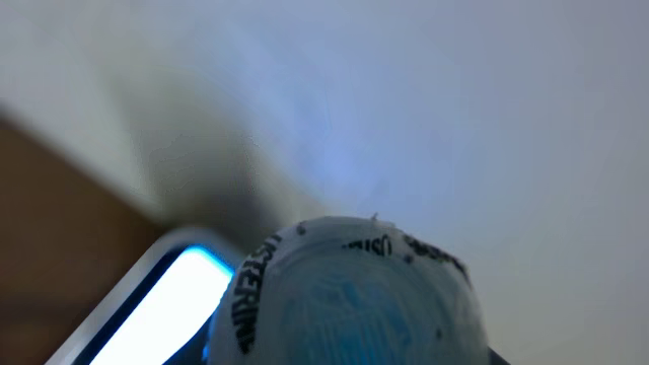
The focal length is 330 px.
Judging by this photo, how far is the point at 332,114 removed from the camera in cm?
18.5

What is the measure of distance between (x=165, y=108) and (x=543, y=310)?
1.043ft

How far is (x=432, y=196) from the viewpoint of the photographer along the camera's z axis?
8.21 inches

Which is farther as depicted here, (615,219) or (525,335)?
(525,335)

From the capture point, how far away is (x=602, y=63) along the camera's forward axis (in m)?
0.145

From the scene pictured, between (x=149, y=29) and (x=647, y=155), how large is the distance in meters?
0.267

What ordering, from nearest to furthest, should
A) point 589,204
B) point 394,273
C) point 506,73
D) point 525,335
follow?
point 394,273
point 506,73
point 589,204
point 525,335

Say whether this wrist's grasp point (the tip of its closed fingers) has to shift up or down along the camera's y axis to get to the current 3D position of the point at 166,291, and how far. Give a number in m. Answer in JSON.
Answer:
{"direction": "down", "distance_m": 0.021}

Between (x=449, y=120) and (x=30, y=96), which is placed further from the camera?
(x=30, y=96)

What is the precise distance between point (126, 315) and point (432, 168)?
0.178 metres

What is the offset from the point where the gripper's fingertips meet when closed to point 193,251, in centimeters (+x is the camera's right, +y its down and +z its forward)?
(-6.9, 0.3, 8.2)

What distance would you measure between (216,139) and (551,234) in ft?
0.739

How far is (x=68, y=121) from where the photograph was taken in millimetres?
224

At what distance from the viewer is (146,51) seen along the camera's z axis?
18.0 cm

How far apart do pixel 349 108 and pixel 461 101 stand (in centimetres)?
5.8

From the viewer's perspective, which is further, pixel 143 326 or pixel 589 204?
pixel 589 204

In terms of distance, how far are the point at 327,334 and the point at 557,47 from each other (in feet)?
0.521

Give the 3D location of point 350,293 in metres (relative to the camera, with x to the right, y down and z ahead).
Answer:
(0.006, 0.024, 0.070)

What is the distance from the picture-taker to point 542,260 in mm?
227

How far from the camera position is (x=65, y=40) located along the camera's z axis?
0.185 meters

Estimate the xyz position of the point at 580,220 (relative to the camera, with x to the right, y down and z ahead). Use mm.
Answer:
(160, 24, 200)

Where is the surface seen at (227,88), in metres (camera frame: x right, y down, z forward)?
(-0.053, -0.052, 0.186)

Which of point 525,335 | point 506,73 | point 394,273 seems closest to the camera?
point 394,273

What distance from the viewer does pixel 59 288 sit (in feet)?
0.649

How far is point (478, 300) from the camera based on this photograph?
26.7 centimetres

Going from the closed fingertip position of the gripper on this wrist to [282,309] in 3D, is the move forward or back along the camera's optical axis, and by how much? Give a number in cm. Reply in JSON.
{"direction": "back", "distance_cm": 2.6}

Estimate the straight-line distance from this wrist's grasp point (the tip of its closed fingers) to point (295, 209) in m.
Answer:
0.146
